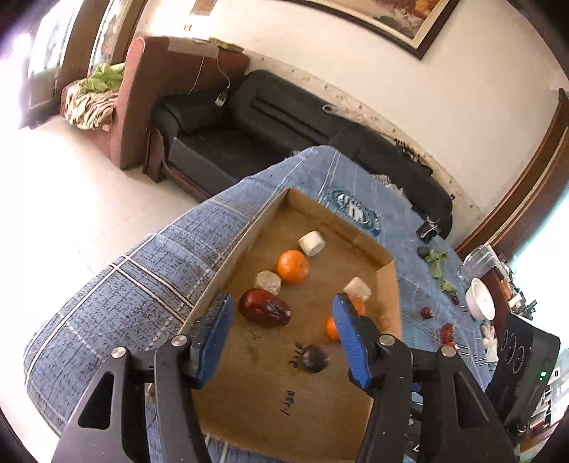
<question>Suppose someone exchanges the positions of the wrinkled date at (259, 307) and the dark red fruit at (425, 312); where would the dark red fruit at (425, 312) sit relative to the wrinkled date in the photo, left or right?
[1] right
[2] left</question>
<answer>[2] left</answer>
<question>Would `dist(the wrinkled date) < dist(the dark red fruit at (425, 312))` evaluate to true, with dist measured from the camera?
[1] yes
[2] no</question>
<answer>[1] yes</answer>
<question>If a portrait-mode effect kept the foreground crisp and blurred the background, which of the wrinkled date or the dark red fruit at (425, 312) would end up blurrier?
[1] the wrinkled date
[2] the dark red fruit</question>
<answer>[2] the dark red fruit</answer>
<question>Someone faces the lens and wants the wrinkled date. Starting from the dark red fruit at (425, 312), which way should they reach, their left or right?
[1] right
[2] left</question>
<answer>[1] right</answer>
